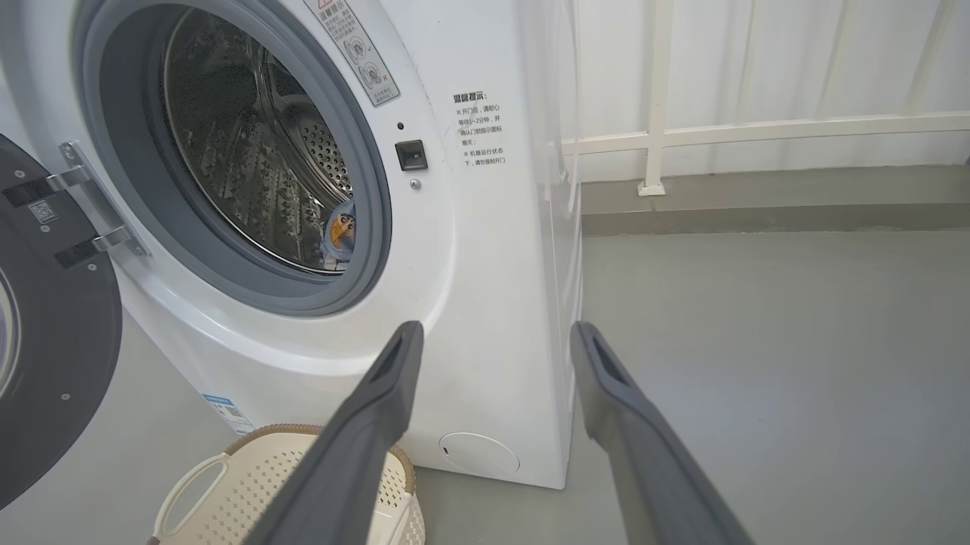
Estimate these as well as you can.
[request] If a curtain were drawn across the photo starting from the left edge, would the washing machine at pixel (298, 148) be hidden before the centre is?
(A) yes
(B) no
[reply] A
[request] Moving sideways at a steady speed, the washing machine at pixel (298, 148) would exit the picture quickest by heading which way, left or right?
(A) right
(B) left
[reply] B
